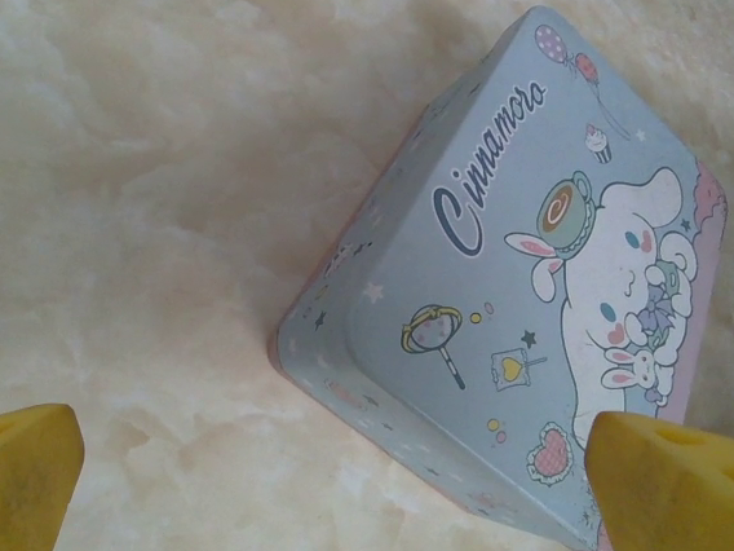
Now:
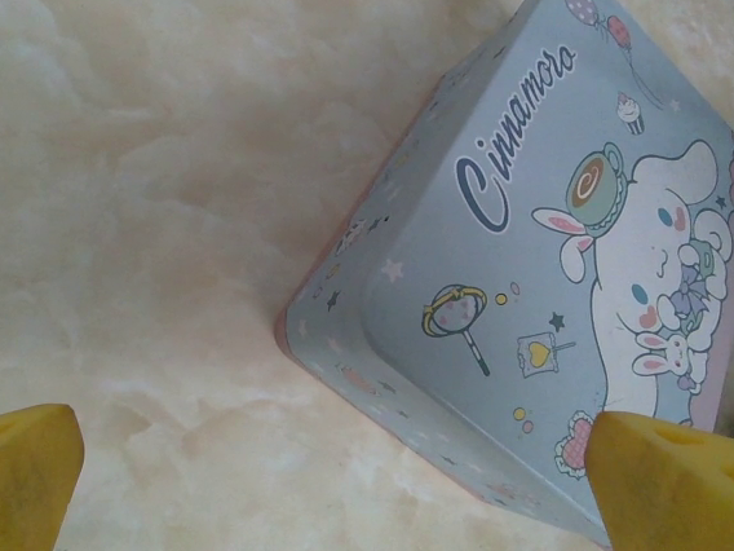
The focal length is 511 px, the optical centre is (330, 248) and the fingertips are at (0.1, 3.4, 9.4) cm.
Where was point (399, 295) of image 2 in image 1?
[380, 315]
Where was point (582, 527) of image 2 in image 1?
[557, 533]
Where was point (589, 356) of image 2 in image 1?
[560, 370]
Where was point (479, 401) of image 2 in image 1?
[456, 413]
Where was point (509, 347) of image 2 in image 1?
[484, 362]
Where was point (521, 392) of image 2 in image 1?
[495, 405]
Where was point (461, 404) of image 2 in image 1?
[439, 416]
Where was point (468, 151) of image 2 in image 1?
[444, 182]
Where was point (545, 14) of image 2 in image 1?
[517, 53]
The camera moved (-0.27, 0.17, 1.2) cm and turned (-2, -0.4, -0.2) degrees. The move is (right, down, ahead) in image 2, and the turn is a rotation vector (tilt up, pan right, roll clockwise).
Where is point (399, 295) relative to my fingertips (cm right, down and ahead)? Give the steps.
Same point in image 1: (380, 315)
Lens distortion: small
With the camera's turn undone = (380, 315) rotated by (2, 0.4, 0.2) degrees = (383, 297)
Parallax in x = 383 - 399 = -16 px
Pixels from centre = 383 - 330 = 53 px
Depth = (focal length × move right - pixels from centre × move ahead) / parallax = (511 × (-0.27) - 53 × 1.2) / (-16) = (-137.97 - 63.6) / (-16) = -201.57 / (-16) = 12.6 cm
Right of the camera = (x - centre x) × depth / focal length = (399 - 330) × 12.6 / 511 = 1.7 cm
Down from the camera = (y - centre y) × depth / focal length = (295 - 248) × 12.6 / 511 = 1.2 cm
Offset = (right, down, depth) - fingertips = (1.7, 1.2, 12.6) - (0.1, 3.4, 9.4) = (1.6, -2.2, 3.2) cm
Between the fingers? no
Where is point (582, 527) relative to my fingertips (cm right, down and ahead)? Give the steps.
Same point in image 1: (557, 533)
Lens distortion: small
With the camera's turn undone = (557, 533) rotated by (2, 0.4, 0.2) degrees = (556, 512)
Parallax in x = 556 - 582 = -26 px
Pixels from centre = 556 - 330 = 226 px
Depth = (focal length × move right - pixels from centre × move ahead) / parallax = (511 × (-0.27) - 226 × 1.2) / (-26) = (-137.97 - 271.2) / (-26) = -409.17 / (-26) = 15.7 cm
Right of the camera ≈ 7.9 cm
Down from the camera ≈ 8.7 cm
Offset = (right, down, depth) - fingertips = (7.9, 8.7, 15.7) - (0.1, 3.4, 9.4) = (7.8, 5.3, 6.3) cm
Between the fingers? no
